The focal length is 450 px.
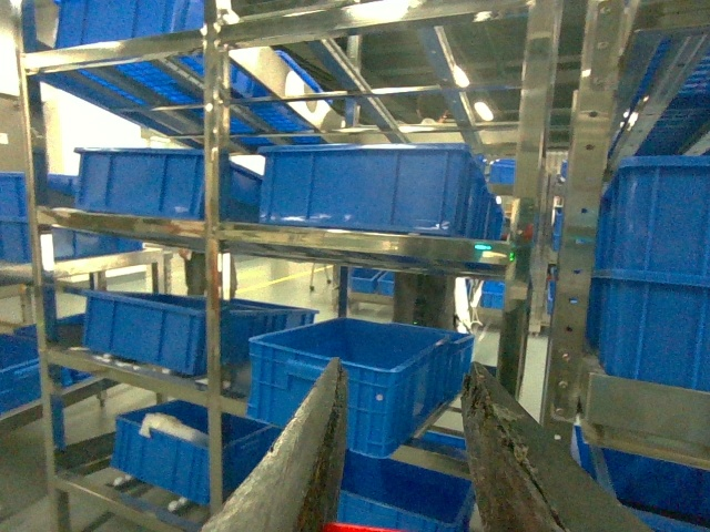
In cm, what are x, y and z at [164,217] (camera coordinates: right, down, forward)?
(-46.3, -13.9, 104.0)

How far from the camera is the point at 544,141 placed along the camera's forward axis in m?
0.722

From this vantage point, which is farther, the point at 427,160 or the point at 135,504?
the point at 135,504

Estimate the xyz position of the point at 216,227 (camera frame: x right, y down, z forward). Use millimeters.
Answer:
(-323, -110, 988)

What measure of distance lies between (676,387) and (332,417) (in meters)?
0.686

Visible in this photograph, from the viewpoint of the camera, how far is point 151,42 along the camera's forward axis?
1.046 metres

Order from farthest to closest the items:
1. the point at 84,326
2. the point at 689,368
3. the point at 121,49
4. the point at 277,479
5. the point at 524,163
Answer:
the point at 84,326 → the point at 121,49 → the point at 524,163 → the point at 689,368 → the point at 277,479

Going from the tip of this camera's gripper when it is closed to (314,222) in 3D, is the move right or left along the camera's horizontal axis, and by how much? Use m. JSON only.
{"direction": "left", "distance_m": 0.113}

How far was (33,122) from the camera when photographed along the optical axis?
4.098 feet

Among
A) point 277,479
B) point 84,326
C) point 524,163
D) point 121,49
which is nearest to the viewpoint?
point 277,479

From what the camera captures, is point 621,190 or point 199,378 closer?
point 621,190

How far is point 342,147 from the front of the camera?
3.104 feet

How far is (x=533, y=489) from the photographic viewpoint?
0.213 ft

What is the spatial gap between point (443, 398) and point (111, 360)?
0.913 meters

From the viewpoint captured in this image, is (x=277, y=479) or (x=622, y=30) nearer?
(x=277, y=479)

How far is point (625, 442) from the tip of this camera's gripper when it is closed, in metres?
0.688

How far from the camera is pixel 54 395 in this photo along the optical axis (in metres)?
1.341

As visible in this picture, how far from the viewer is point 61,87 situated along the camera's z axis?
1.305 meters

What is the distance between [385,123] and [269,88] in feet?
1.087

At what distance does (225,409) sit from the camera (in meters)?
1.039

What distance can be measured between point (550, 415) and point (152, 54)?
117.3 centimetres

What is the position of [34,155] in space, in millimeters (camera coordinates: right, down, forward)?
(-924, -345, 1251)

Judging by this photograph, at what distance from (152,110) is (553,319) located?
1.377 m

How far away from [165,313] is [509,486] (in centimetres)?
124.7

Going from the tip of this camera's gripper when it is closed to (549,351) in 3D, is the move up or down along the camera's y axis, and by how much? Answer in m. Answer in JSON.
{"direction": "down", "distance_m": 0.106}

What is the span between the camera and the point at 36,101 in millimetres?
1248

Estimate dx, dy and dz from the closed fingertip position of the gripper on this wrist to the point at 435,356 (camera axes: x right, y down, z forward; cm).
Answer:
(15.5, 15.6, 89.7)
